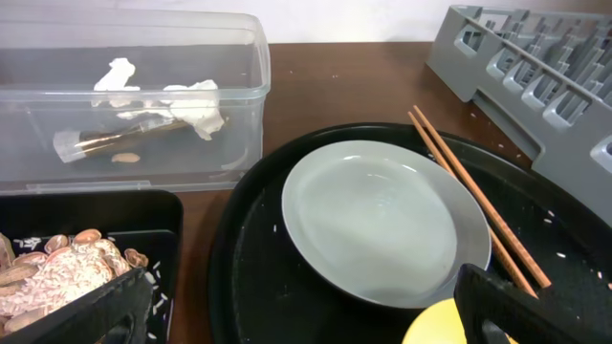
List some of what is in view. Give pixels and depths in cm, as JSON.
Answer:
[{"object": "tub", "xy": [240, 115], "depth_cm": 25.8}, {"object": "plate", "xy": [382, 225], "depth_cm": 29.5}, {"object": "bowl", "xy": [440, 328], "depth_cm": 19.0}]

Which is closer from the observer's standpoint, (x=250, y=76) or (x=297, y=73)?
(x=250, y=76)

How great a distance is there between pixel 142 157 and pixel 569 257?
405 mm

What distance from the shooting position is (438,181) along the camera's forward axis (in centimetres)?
33.2

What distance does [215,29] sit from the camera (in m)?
0.38

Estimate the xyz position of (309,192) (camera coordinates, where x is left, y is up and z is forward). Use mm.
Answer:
(-3, -19, 307)

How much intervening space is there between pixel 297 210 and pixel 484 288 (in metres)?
0.21

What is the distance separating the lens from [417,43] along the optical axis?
26.47 inches

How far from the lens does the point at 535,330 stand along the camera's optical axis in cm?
6.4

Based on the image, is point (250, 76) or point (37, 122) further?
point (250, 76)

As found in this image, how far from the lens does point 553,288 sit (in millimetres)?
264

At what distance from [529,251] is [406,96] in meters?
0.29

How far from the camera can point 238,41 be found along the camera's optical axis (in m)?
0.39

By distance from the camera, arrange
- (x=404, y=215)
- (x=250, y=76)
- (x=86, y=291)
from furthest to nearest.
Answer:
(x=250, y=76), (x=404, y=215), (x=86, y=291)

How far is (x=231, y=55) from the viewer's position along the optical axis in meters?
0.41

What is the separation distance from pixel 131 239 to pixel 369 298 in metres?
0.20

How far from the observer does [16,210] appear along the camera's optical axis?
0.23 m

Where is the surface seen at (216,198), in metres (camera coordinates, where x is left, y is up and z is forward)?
(0.087, -0.025, 0.301)
